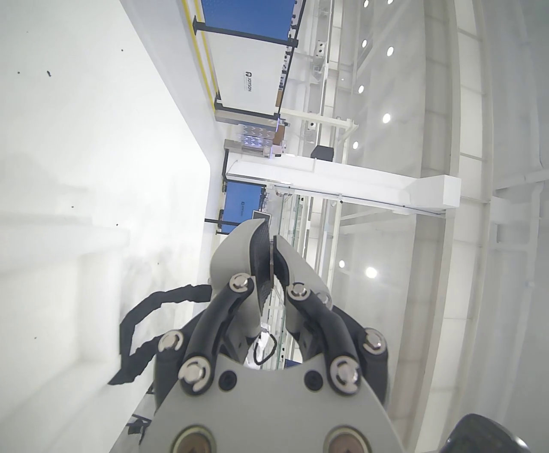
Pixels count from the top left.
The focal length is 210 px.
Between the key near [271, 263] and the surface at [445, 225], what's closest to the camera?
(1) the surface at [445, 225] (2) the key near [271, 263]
(2)
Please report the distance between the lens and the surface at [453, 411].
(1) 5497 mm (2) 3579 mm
(2)
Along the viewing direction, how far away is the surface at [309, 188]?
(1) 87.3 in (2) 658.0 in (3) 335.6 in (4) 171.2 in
(4)
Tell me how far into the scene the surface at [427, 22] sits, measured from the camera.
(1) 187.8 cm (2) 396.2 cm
(2)
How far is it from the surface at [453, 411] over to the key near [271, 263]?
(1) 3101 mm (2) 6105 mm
(2)
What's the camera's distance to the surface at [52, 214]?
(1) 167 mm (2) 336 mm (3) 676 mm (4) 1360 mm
(1)
